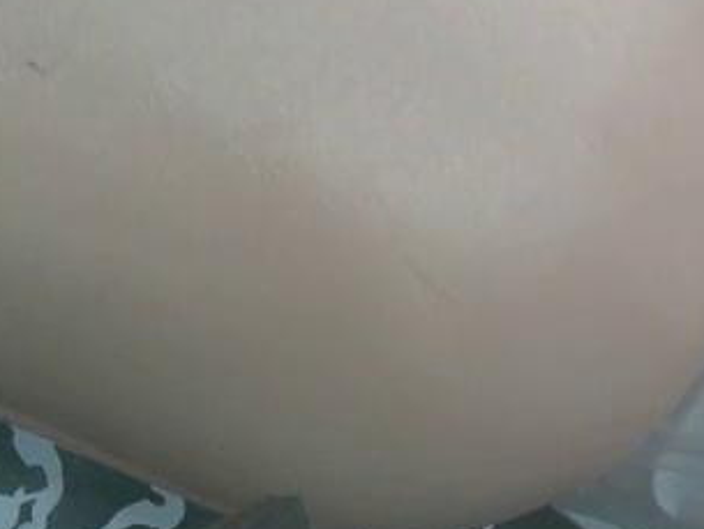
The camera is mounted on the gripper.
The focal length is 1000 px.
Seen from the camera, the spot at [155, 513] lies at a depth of 37.6 centimetres.
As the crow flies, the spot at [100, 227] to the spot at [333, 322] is 3.7 centimetres.
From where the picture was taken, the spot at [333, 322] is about 17.0 centimetres away.
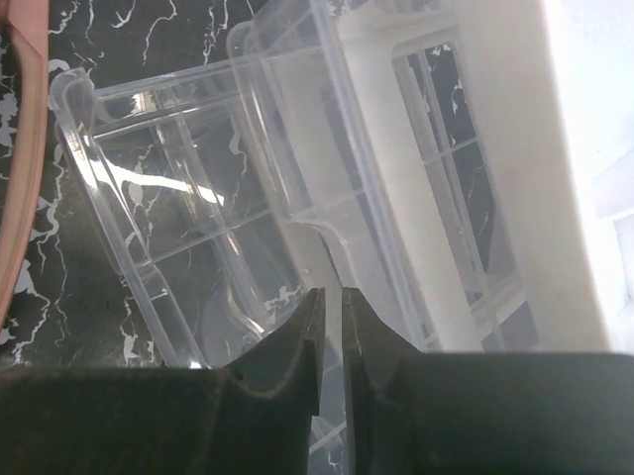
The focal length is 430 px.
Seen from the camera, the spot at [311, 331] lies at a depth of 10.3 centimetres.
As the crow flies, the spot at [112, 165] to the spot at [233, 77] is 10.1 centimetres.
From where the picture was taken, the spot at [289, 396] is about 6.1 centimetres away.
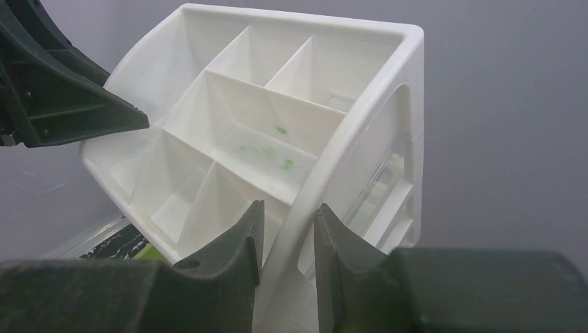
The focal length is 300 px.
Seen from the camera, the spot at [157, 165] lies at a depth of 26.0 centimetres.
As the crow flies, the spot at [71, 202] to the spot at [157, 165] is 69.5 centimetres.
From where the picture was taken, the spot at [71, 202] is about 77.2 centimetres away.
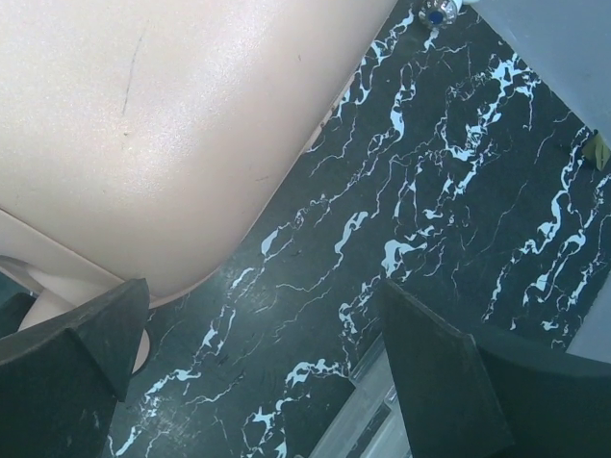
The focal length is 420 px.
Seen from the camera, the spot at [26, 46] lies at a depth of 12.9 centimetres.
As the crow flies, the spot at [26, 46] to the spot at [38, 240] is 6.4 centimetres.
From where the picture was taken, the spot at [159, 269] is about 15.5 centimetres away.
